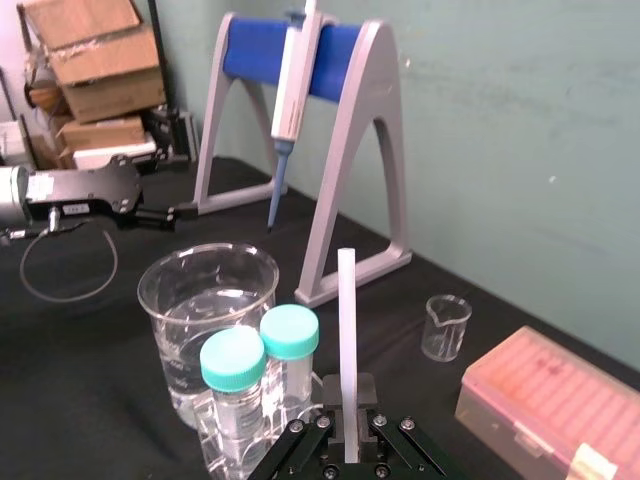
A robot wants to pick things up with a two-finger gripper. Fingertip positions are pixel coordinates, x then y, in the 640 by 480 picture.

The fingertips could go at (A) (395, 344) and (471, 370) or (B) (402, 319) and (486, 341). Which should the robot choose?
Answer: B

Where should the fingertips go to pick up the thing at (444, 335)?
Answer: [[411, 324], [475, 342]]

